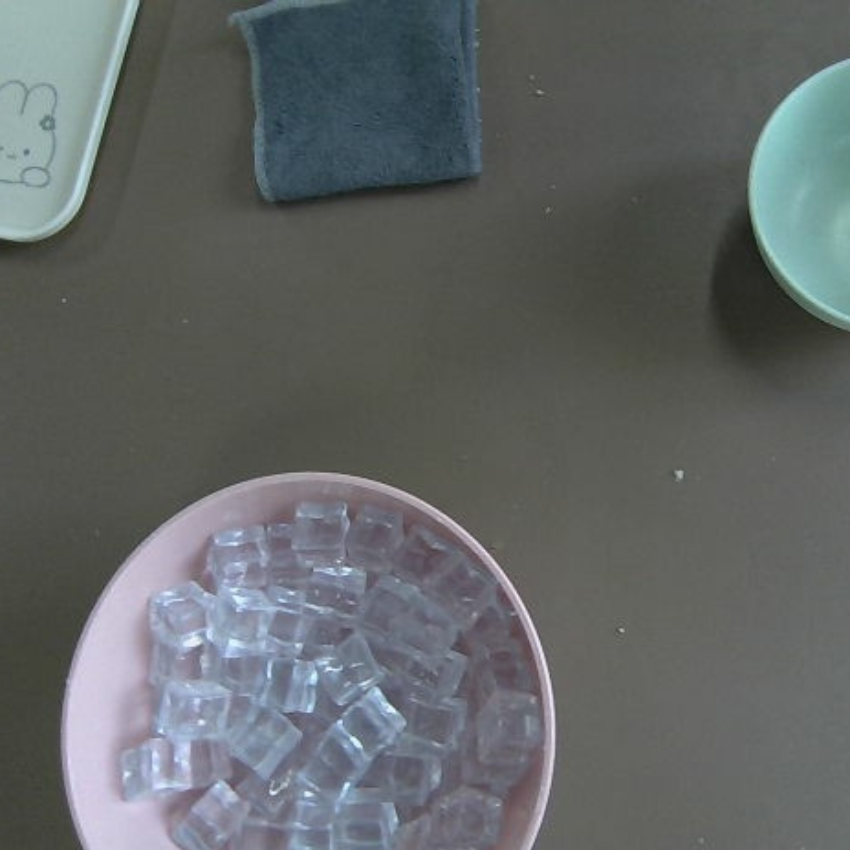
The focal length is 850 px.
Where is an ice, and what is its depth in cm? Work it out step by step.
Pixel: (217, 816)
Edge pixels: (192, 806), (228, 838)
Span in pixels = sqrt((228 - 192)^2 + (838 - 806)^2) = 48 px
True span: about 2.1 cm
Distance from the camera = focal length * true span / span in pixels = 850 * 2.1 / 48 = 37.2 cm
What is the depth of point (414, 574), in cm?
37.3
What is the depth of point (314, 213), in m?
0.468
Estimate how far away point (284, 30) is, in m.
0.478
